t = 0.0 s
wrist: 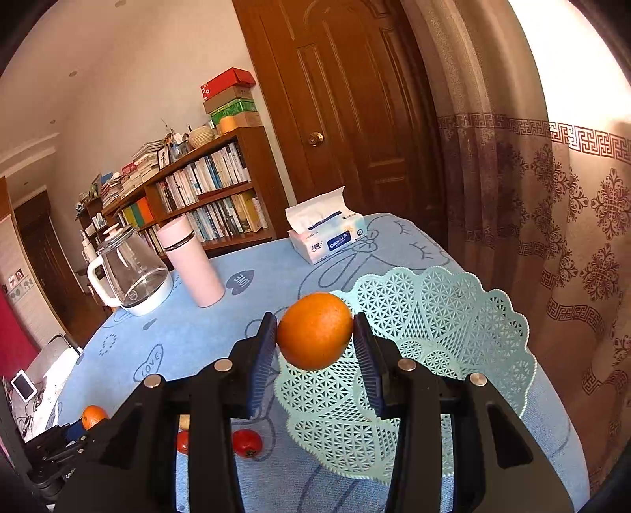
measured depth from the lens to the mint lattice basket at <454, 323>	8 inches
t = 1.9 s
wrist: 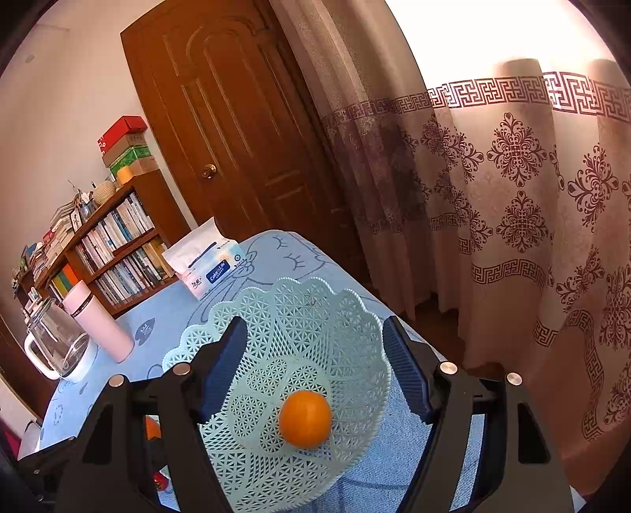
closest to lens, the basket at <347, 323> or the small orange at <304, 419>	the small orange
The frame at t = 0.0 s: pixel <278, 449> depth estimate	7 inches
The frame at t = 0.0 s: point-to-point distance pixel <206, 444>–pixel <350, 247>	16 inches
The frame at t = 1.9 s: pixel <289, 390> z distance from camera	8 inches
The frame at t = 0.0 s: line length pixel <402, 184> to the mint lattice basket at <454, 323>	41 inches
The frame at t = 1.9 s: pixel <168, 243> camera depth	39 inches
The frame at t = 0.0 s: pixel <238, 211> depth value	48 inches
